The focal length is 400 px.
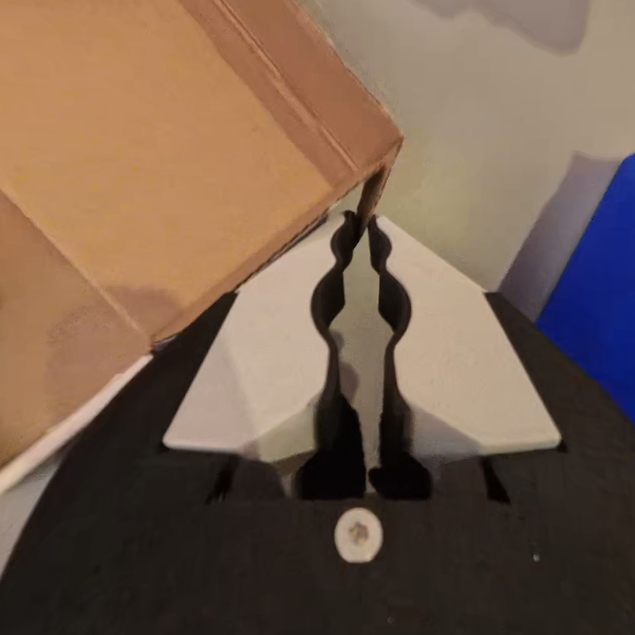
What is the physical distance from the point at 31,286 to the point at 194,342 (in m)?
0.143

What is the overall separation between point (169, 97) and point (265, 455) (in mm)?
131

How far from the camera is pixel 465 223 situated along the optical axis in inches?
7.87

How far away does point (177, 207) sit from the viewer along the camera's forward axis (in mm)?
144

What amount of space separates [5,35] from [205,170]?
3.04 inches

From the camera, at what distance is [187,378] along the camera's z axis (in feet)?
0.265

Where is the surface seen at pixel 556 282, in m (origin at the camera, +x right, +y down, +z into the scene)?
(0.133, -0.020, 0.207)

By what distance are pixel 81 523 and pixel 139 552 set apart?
1.3 centimetres

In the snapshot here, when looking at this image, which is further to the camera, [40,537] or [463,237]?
[463,237]

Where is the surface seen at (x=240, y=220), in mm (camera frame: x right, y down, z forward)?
(-27, -37, 147)

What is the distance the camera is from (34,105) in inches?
5.35

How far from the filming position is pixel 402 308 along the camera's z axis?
0.316 ft

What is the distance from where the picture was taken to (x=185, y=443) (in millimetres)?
71

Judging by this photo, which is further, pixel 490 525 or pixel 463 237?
pixel 463 237

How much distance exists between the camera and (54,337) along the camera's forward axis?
19.4 cm

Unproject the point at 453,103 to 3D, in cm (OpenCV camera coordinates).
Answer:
(7.3, -11.4, 19.1)

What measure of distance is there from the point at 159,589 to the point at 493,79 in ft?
0.782

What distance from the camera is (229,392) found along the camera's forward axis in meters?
0.077

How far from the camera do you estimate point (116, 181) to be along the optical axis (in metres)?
0.141
